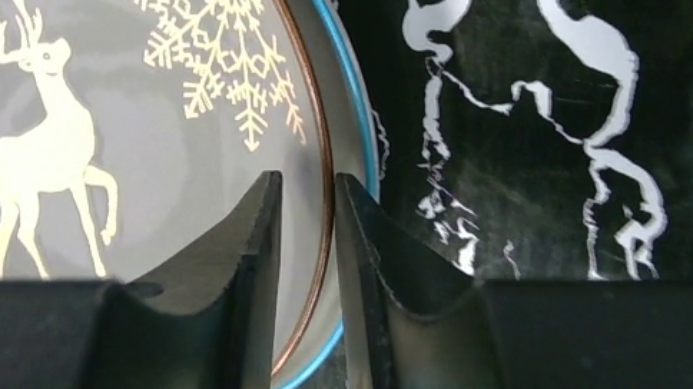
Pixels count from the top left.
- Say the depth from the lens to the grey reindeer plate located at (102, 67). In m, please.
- Approximately 0.193m.
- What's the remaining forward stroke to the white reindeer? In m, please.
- Approximately 0.045m.
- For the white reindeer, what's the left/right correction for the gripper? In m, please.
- Left by 0.104m.
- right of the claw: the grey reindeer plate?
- No.
